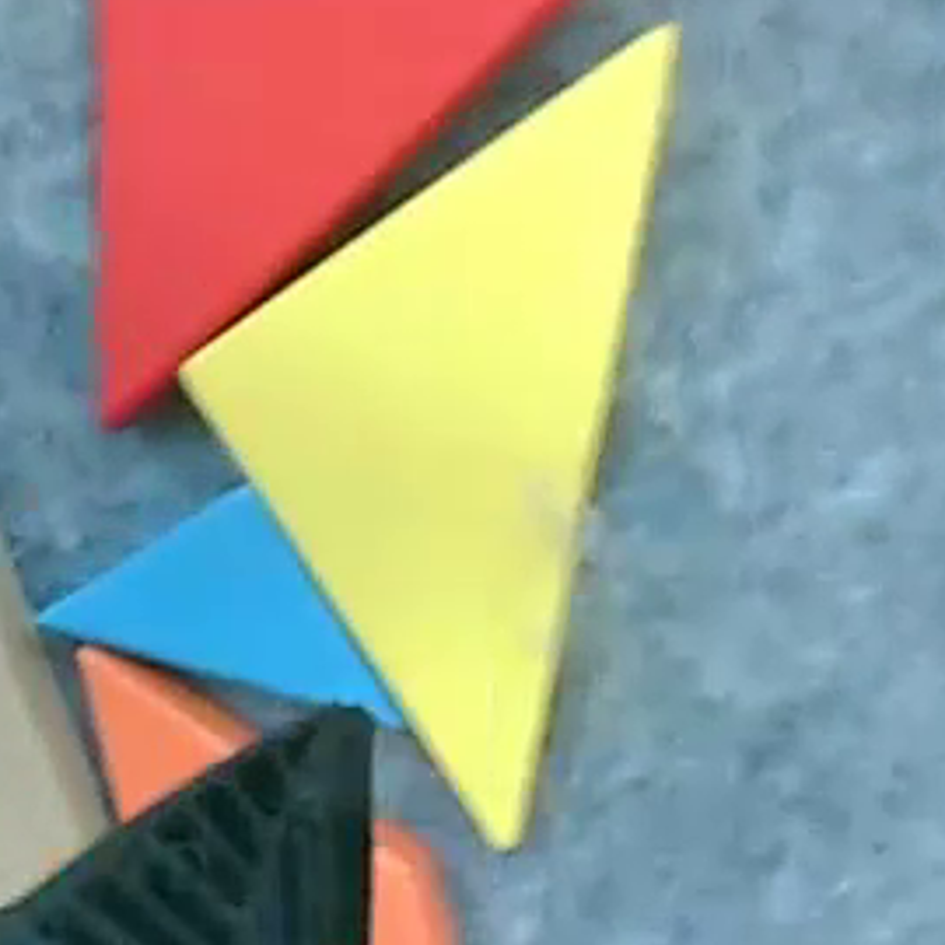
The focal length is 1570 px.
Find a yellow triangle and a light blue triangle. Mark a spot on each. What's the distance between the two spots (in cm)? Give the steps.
Yellow triangle: at (411, 400), depth ≈ 17.9 cm
Light blue triangle: at (215, 603), depth ≈ 18.7 cm
Difference across the image ≈ 3.4 cm
Depth difference = 18.7 − 17.9 = 0.8 cm
Straight-line distance = √(difference across the image² + depth difference²) = √(3.4² + 0.8²) = 3.5 cm
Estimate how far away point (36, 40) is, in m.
0.190
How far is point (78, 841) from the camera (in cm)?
19.7
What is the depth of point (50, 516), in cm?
19.8
